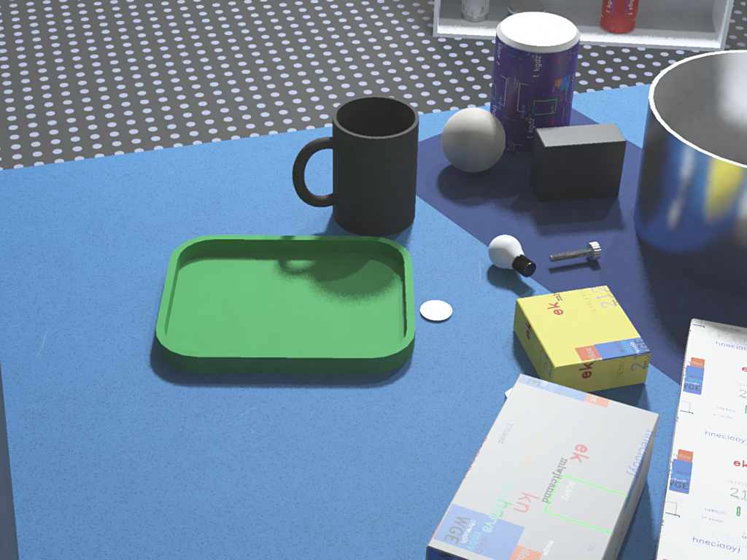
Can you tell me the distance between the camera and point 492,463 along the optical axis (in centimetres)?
78.5

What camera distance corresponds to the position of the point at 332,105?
2657 mm

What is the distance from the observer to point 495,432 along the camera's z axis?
807mm

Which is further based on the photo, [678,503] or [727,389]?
[727,389]

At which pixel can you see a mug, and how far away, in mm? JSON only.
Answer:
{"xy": [368, 165], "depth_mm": 1034}

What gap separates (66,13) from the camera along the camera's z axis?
2.980 m

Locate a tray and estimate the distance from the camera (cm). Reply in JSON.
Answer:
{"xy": [287, 305], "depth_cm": 99.5}

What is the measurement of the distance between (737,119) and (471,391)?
397mm

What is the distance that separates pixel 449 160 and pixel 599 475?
1.422 ft

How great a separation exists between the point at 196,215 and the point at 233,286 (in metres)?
0.110

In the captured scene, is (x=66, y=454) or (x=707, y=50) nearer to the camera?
(x=66, y=454)

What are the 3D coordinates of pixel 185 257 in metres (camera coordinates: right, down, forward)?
(-0.150, -0.018, 1.037)

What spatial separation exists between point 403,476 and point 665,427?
0.619ft

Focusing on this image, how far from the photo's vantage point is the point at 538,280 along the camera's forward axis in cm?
103.0

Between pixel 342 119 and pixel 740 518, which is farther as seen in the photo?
pixel 342 119

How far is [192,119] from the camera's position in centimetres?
260.1

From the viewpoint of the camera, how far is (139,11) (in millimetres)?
2995

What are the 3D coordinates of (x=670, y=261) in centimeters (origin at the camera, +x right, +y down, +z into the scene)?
(23.9, -1.5, 104.4)

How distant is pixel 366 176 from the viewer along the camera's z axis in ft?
3.413
